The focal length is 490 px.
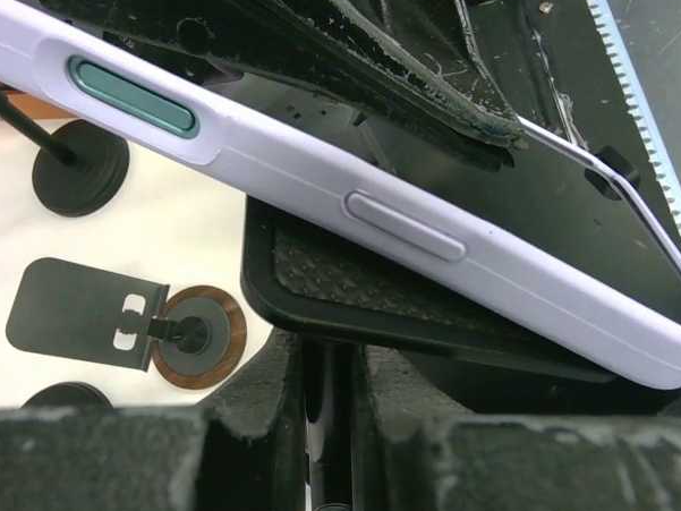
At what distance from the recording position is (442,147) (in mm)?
108

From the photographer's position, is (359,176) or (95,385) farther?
(95,385)

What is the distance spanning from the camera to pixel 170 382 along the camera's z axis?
0.434 m

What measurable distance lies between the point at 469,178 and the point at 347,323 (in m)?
0.041

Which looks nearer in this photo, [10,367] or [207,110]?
[207,110]

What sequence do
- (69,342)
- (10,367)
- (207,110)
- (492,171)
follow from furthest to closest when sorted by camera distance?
1. (10,367)
2. (69,342)
3. (492,171)
4. (207,110)

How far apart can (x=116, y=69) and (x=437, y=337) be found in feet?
0.254

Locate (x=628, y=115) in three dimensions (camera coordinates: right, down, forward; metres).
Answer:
(0.241, -0.118, 0.409)

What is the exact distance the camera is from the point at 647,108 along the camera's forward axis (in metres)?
0.407

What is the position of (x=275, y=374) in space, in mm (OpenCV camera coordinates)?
(-12, 22, 92)

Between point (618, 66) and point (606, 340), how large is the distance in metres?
0.415

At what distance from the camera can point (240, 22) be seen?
3.93 inches

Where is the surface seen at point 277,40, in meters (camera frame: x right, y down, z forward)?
(-0.013, -0.044, 0.101)

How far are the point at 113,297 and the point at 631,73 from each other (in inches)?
18.31

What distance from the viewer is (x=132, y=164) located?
51.8 centimetres

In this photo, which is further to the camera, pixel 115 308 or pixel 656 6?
pixel 656 6

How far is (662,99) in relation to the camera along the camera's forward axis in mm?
406

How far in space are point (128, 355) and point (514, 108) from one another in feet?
1.262

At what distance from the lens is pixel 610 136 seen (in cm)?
40.8

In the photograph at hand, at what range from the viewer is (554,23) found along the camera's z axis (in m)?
0.448

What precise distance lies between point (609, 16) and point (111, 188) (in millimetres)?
507

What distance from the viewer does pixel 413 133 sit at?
0.108 metres

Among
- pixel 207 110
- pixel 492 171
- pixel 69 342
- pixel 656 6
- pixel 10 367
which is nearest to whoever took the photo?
pixel 207 110
